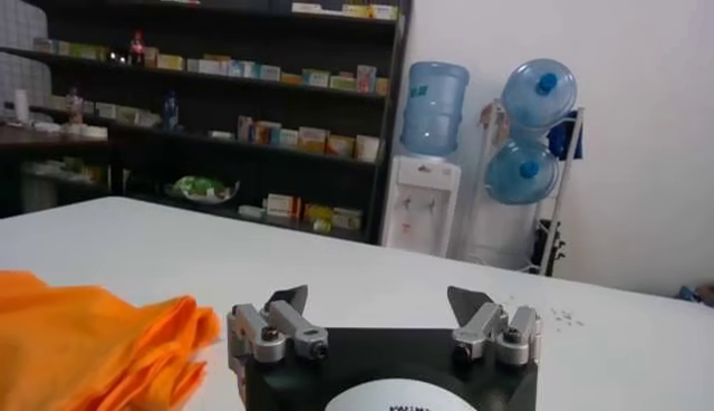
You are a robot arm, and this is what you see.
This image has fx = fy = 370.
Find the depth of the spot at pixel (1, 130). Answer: roughly 1.63m
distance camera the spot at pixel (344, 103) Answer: roughly 1.97m
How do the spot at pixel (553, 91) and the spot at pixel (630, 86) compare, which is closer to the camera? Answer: the spot at pixel (553, 91)
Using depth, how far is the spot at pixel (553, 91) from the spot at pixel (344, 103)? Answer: roughly 1.02m
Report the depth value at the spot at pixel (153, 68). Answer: roughly 1.89m
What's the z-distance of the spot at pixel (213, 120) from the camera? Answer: roughly 2.14m
